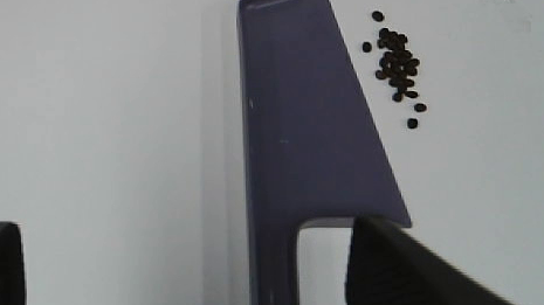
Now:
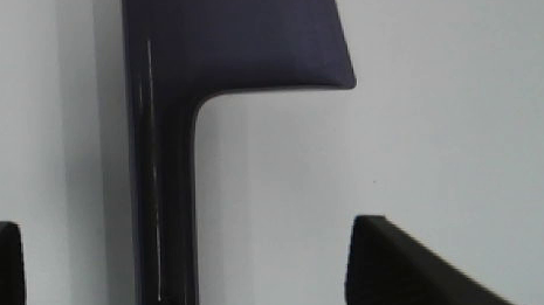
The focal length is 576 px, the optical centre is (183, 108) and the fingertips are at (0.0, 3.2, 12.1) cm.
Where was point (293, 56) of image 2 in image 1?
[362, 198]
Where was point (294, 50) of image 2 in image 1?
[363, 194]
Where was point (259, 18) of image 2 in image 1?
[338, 178]
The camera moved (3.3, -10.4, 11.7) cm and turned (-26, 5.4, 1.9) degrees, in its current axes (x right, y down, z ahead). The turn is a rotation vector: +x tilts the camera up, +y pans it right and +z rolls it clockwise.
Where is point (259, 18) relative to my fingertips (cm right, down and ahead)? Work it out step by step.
Match in image 1: (338, 178)
Lens distortion: small
With the camera's turn undone = (338, 178) rotated by (26, -5.4, -1.9) degrees = (284, -95)
Disparity in y = -95 - 18 = -113 px
Pixels from centre = -95 - 108 = -203 px
Depth = (focal length * move down - pixels from centre * move ahead) / disparity = (576 * (-10.4) - (-203) * 11.7) / (-113) = (-5990.4 - (-2375.1)) / (-113) = -3615.3 / (-113) = 32.0 cm
Right of the camera = (x - centre x) * depth / focal length = (259 - 183) * 32.0 / 576 = 4.2 cm
Down from the camera = (y - centre y) * depth / focal length = (18 - 108) * 32.0 / 576 = -5.0 cm
From the fingertips = (right, down, depth) - fingertips = (4.2, -5.0, 32.0) - (0.0, 3.2, 12.1) = (4.2, -8.2, 19.9) cm
Between the fingers? no
